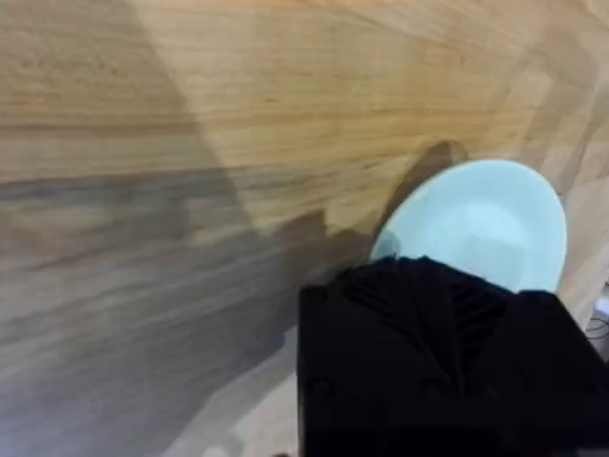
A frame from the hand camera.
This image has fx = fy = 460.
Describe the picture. A black gripper is over a light wooden surface beside a pale round dish, with shadows falling across the wood.
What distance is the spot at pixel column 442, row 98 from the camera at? 0.207 m
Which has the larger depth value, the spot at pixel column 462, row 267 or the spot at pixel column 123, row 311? the spot at pixel column 462, row 267
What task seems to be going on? The gripper seems to be reaching for or handling a pale dish on a wooden table.
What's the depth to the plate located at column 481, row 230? 0.202 m
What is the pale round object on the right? A plate or shallow bowl
